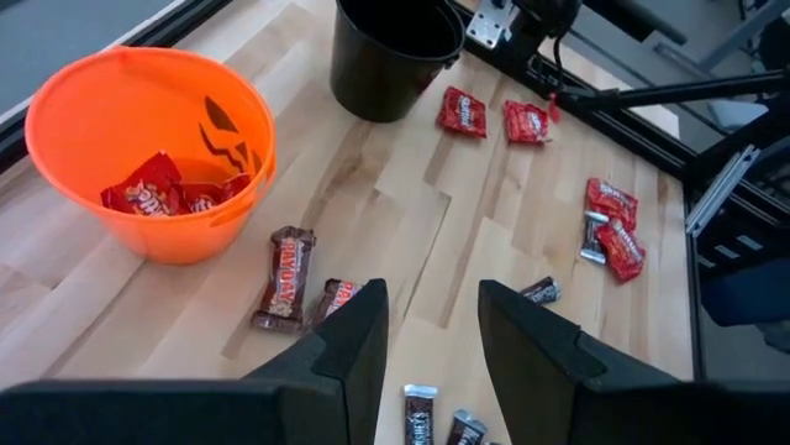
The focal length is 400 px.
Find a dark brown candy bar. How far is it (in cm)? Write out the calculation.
Location: (278, 315)
Edge pixels: (275, 329), (292, 227)
Size in pixels = √((292 − 275)² + (329 − 227)²) = 103 px
Actual size ≈ 9.2 cm
Distance = focal length × actual size / size in pixels = 400 × 9.2 / 103 = 35.7 cm
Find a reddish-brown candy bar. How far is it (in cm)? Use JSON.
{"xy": [146, 195], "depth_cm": 34.0}
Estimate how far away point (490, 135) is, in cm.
55.6
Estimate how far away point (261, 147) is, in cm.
32.4
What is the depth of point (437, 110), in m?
0.542
